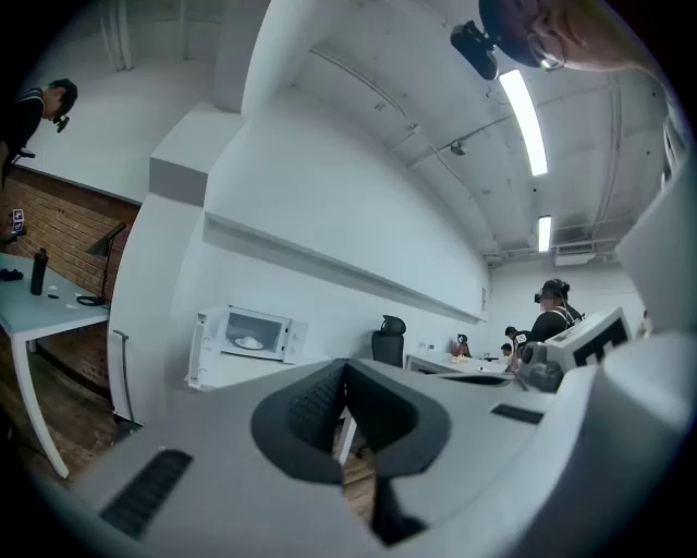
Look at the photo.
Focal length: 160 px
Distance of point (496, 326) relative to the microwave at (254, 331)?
around 5.19 metres

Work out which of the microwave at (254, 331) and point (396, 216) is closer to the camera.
the microwave at (254, 331)

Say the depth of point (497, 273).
around 3.61 metres

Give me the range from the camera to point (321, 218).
around 1.11 metres

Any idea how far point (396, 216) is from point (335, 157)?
around 0.80 metres

